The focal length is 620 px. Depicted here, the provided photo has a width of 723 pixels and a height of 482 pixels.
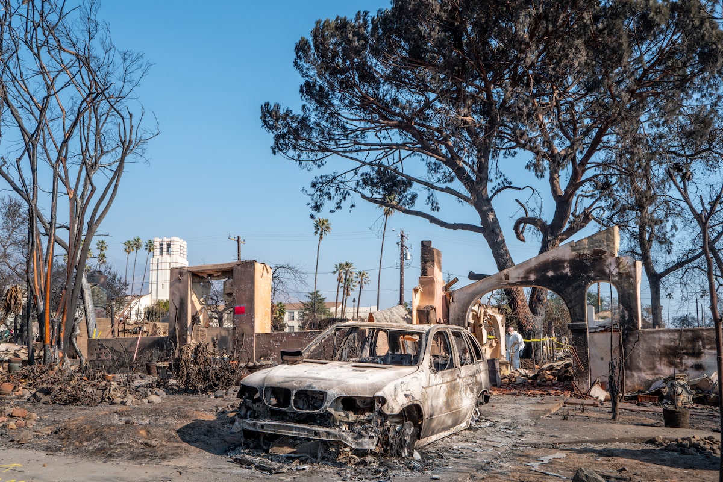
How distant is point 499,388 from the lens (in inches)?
650

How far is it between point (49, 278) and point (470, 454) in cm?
1095

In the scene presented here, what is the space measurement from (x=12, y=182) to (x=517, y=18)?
48.6 feet

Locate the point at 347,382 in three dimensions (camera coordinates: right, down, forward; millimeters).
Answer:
(-147, 1468, 6457)

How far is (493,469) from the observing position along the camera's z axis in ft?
21.5

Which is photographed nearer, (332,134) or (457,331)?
(457,331)

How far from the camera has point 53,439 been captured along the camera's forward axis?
7.46m

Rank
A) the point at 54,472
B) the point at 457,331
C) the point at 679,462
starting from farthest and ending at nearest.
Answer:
the point at 457,331, the point at 679,462, the point at 54,472

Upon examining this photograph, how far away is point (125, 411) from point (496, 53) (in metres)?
16.1

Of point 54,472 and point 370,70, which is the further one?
point 370,70

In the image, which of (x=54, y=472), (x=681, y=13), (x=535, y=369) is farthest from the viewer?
(x=535, y=369)

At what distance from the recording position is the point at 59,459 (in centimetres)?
649

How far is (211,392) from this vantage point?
12727 millimetres

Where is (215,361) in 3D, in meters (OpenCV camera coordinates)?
(-3.05, 2.52, 13.04)

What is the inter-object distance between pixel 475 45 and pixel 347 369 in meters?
15.3

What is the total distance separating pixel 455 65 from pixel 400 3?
108 inches

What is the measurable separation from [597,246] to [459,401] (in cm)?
899

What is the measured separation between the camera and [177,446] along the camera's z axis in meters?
7.06

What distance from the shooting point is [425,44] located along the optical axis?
2023 centimetres

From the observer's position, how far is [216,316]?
2478 cm

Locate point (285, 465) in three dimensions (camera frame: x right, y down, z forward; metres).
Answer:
(-0.75, 2.22, 6.14)

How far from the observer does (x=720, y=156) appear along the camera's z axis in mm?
23000

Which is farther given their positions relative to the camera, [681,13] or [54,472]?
[681,13]
